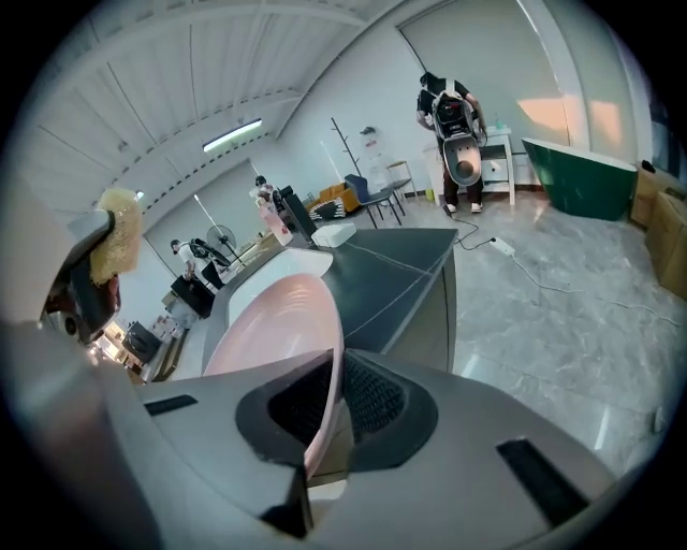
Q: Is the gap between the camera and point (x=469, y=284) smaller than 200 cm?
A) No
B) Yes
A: B)
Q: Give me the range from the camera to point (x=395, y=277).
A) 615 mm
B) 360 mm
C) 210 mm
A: C)
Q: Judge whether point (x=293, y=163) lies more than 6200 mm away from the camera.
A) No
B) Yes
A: A)
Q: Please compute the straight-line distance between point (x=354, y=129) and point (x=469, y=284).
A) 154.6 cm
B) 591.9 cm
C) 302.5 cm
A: C)
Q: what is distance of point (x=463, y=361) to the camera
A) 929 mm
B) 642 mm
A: B)
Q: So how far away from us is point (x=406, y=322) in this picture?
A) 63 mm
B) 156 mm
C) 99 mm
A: B)
